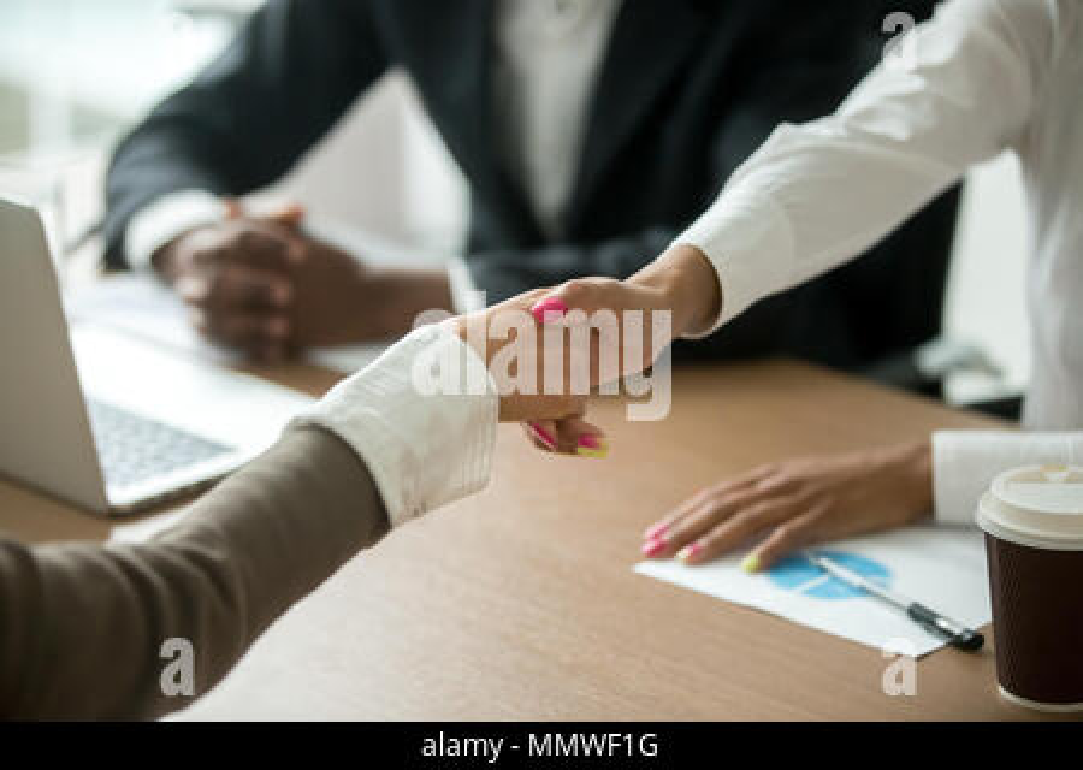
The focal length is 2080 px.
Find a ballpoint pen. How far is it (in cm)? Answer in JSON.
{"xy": [906, 605], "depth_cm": 118.1}
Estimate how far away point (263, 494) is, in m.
0.980
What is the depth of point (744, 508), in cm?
127.1
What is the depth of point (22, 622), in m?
0.903
